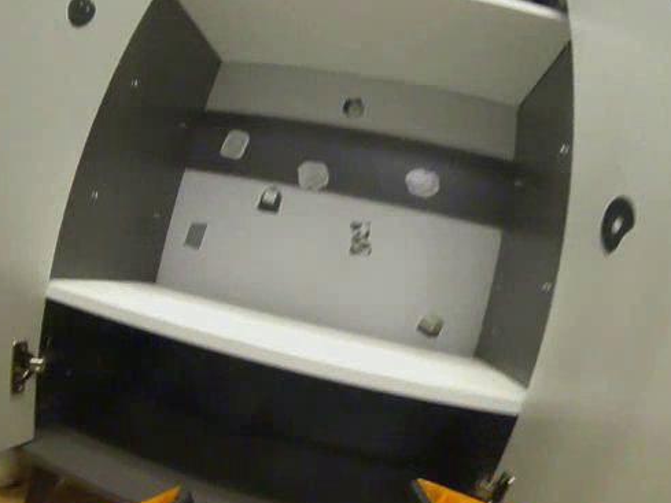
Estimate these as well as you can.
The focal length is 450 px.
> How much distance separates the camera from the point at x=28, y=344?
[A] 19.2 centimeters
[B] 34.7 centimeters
B
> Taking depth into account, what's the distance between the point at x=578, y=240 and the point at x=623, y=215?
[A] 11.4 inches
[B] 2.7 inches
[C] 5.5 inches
B
